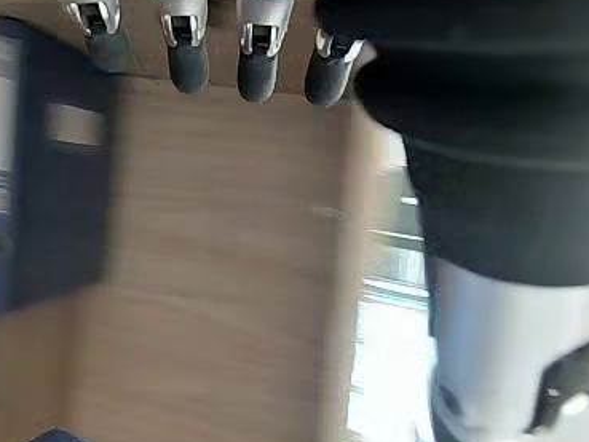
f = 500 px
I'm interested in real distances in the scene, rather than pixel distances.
Input: Tell me the distance between the spot at column 434, row 398 and the spot at column 458, row 335. Tell me briefly.
Output: Looks like 2.0 cm.
Input: what depth is the spot at column 434, row 398 at
Tell me briefly.
Output: Around 9.6 cm.
Input: Which sits closer to the camera, the spot at column 102, row 294 or the spot at column 184, row 5, in this frame? Answer in a sentence.
Output: The spot at column 184, row 5 is nearer the lens.
Input: How far away from the viewer does the spot at column 458, row 335 sit? Tell me briefly.
Output: About 8.2 cm from the camera.
Input: Tell me if the spot at column 412, row 158 is nearer to the camera than 13 cm.
Output: yes
Input: Say how far the spot at column 537, row 311 is from the spot at column 184, row 5. Tell me briefly.
Output: Around 11.6 cm, point to point.
